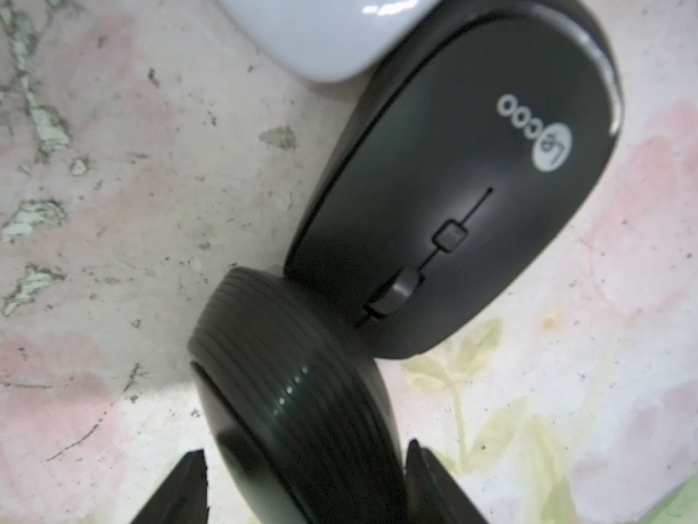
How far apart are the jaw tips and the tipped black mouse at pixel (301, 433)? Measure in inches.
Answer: About 1.2 in.
